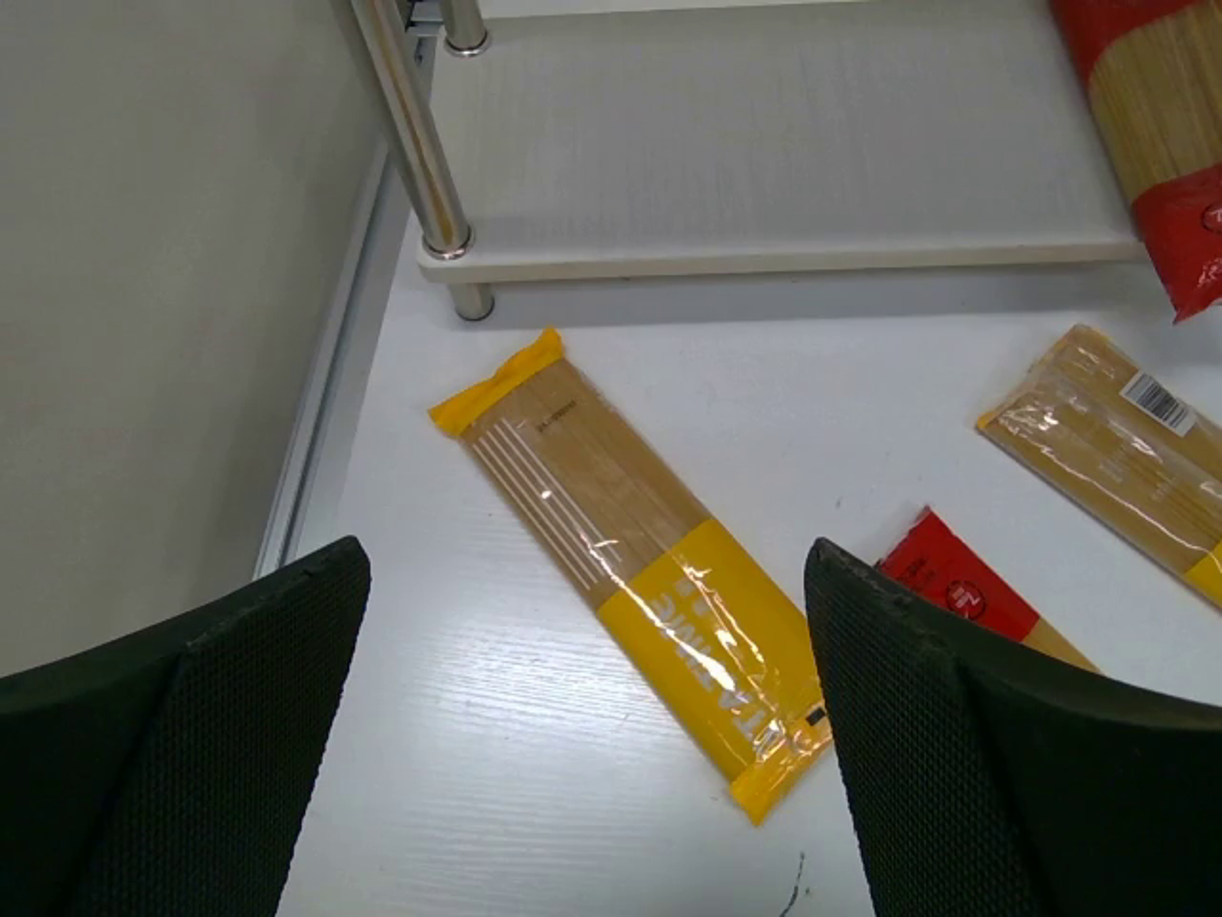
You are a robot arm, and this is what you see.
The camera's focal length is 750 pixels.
Of the two upright gridlines in a rule-of-thirds overlay, which one, right or left, is more distant from the red packet at (930, 562)?
A. left
B. right

A.

If the red packet at (930, 562) started tipping sideways toward the yellow packet at (711, 631), which side of the red packet at (930, 562), right or left as the camera sees it, would need a brace?
A. right
B. left

B.

